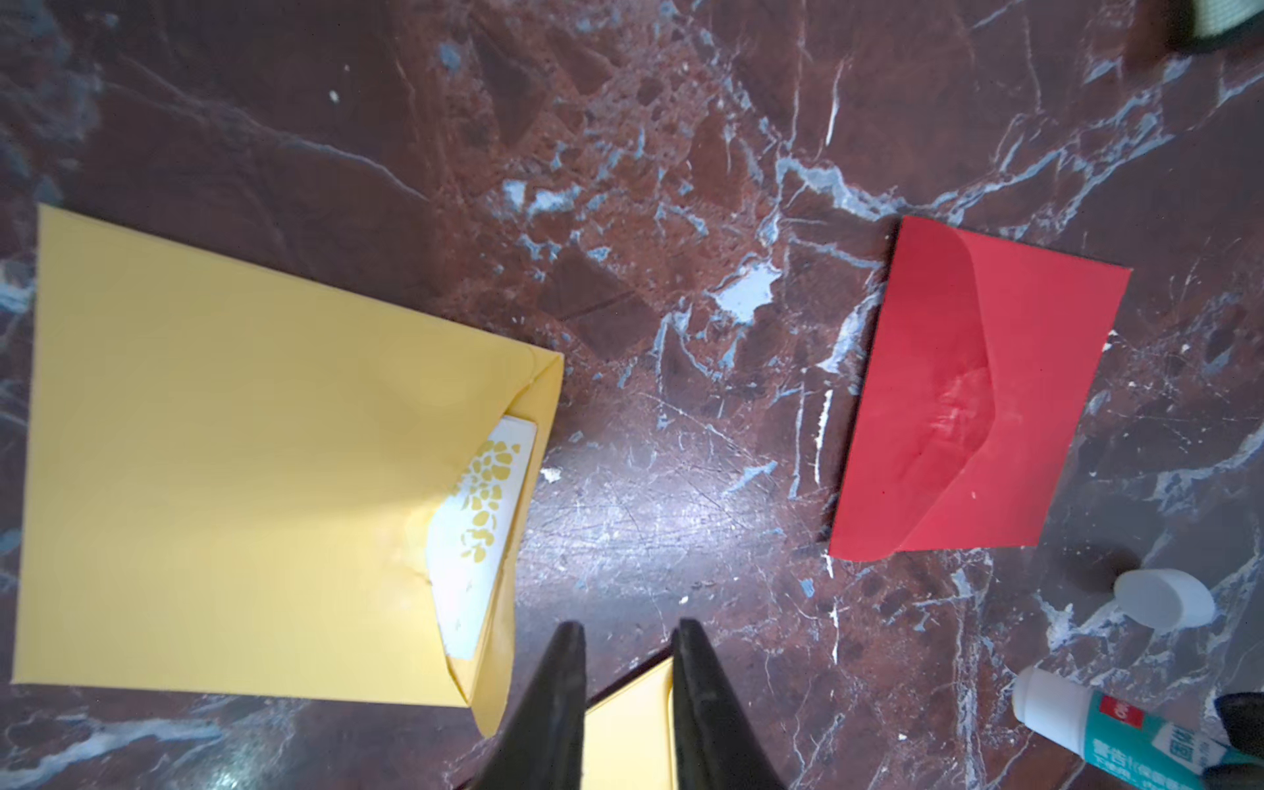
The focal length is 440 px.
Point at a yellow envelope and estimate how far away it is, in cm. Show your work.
Position in the image: (265, 418)
Opposite edges: (258, 694), (302, 280)
Apparent span = √((302 - 258)² + (694 - 280)²) = 416 px
Actual span ≈ 11.0 cm
Depth = focal length · actual span / apparent span = 440 · 11.0 / 416 = 11.6 cm
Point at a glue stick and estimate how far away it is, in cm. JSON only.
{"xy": [1134, 744], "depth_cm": 14.7}
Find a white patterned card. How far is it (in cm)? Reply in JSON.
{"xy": [494, 486], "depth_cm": 11.5}
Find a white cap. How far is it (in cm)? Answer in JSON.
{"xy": [1051, 700], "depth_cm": 16.5}
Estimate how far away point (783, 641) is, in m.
0.171
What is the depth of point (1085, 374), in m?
0.175
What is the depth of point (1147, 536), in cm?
21.3
